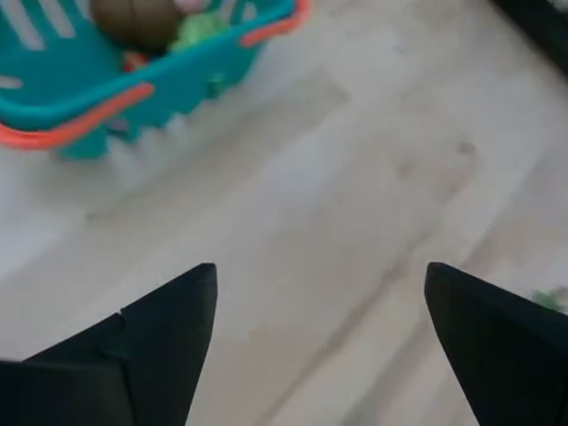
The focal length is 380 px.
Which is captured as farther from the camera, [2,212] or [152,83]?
[2,212]

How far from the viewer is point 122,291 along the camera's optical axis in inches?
10.56

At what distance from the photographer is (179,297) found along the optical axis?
0.270 feet

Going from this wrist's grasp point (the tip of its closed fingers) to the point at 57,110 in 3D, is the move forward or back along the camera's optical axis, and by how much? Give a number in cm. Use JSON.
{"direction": "forward", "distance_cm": 8.8}

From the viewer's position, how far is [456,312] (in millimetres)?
89

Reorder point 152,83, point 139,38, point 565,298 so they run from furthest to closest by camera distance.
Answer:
point 565,298 → point 139,38 → point 152,83

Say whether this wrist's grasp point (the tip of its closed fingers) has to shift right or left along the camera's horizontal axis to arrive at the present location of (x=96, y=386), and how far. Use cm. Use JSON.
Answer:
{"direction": "left", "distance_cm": 3.8}

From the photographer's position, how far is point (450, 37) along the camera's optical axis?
45.7cm

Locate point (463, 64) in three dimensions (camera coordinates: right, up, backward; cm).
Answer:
(21.2, 17.5, -44.8)

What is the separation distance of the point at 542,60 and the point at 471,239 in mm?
305

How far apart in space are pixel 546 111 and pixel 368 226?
0.31 metres

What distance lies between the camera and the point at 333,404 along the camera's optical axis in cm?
28.2

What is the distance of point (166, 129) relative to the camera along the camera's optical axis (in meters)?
0.32

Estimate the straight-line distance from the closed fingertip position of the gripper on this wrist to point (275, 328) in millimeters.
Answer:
192

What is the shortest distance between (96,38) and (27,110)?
0.524 feet

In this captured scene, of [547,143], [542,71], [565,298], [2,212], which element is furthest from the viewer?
[542,71]

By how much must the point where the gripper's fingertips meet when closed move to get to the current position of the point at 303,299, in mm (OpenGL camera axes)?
(4, -49, -193)

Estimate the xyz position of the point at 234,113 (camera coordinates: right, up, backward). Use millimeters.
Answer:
(-43, 88, -339)

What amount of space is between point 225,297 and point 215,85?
0.541 ft

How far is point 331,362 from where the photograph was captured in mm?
292

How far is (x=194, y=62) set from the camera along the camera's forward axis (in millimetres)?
232

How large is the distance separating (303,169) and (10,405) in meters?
0.31

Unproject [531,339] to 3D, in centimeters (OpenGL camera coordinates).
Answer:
(4.3, -2.2, -6.5)

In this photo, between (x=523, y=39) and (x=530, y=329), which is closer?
(x=530, y=329)

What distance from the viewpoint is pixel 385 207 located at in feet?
1.15

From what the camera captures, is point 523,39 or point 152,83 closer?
point 152,83

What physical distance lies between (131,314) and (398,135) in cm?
35.5
